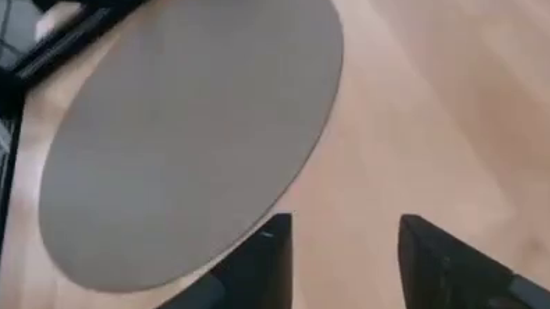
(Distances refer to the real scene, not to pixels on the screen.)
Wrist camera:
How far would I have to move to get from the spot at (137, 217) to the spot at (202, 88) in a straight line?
Approx. 14cm
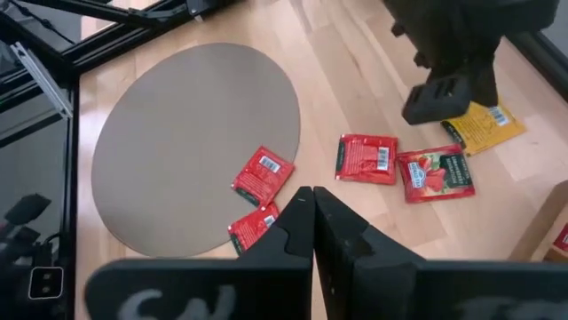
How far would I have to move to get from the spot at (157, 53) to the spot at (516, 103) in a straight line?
Approx. 60cm
